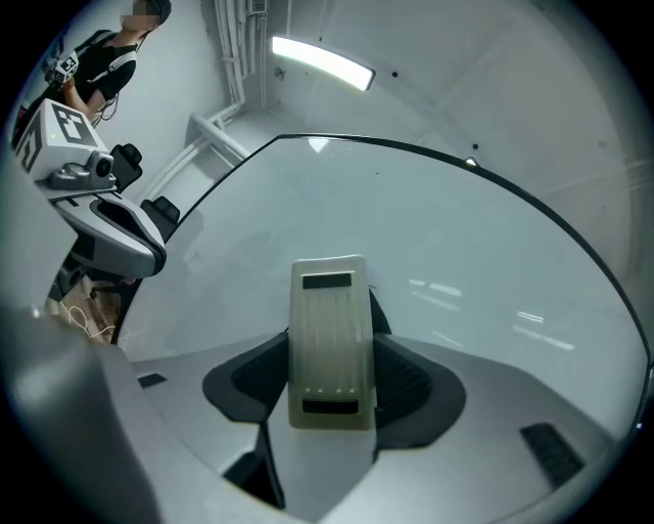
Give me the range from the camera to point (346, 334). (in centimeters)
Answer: 8.2 centimeters
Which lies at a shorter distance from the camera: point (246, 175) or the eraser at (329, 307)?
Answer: the eraser at (329, 307)
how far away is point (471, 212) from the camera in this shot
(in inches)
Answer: 5.5 inches
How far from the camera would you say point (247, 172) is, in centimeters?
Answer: 32.0 centimeters
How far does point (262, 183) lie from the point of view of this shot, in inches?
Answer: 10.6 inches
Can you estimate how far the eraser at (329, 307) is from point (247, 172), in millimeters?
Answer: 390 millimeters
